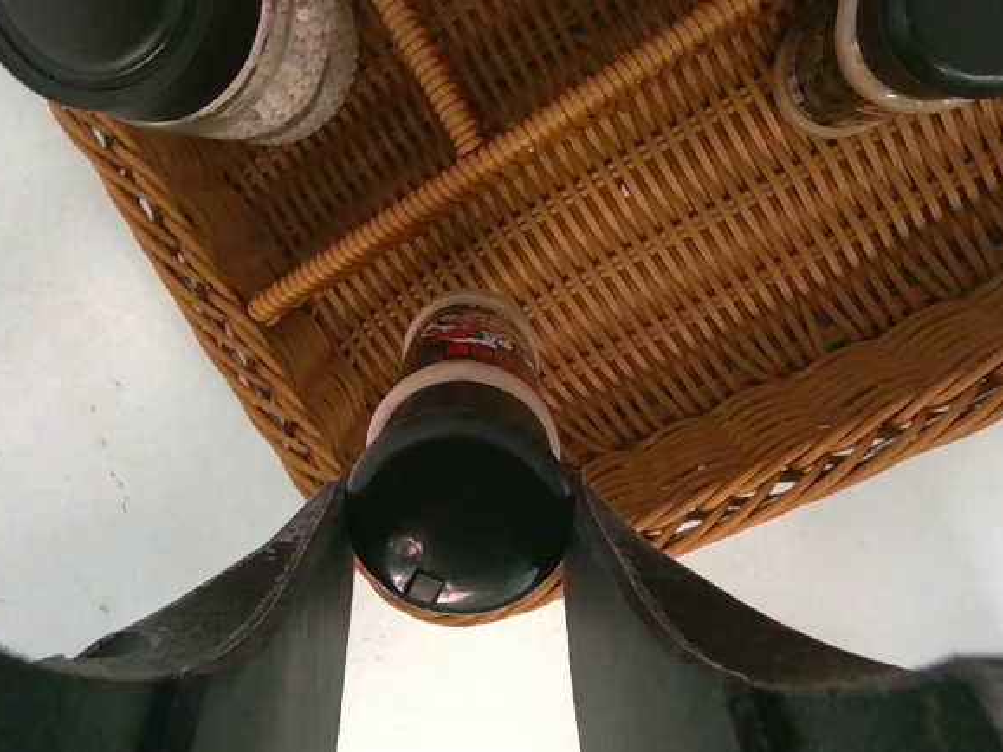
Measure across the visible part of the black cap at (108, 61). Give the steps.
Real size ~ 5.4 cm
Edge pixels: (0, 61), (245, 61)
Size in the image = 245 - 0 = 245 px
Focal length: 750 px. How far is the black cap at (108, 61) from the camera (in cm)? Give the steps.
Distance = focal length * real size / size in the image = 750 * 5.4 / 245 = 16.5 cm
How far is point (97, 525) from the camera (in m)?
0.34
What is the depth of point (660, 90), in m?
0.24
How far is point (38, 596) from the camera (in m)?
0.36
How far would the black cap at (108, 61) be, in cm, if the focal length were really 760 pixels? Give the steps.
Distance = focal length * real size / size in the image = 760 * 5.4 / 245 = 16.8 cm
